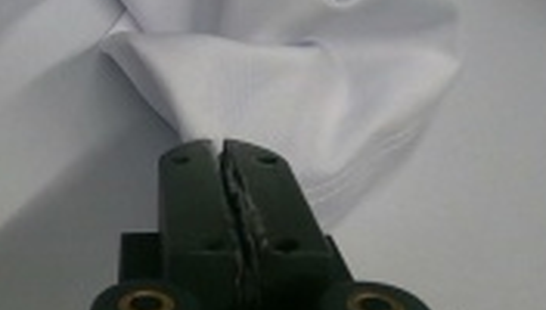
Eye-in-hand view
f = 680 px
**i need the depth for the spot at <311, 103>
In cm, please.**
12.9 cm

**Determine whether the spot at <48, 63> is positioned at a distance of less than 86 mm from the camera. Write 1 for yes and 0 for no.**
0

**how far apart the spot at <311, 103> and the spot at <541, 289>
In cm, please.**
8.2 cm

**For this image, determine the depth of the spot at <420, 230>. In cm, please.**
16.0 cm

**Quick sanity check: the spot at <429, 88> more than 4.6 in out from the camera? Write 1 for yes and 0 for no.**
1

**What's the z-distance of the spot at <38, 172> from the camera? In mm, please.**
115 mm

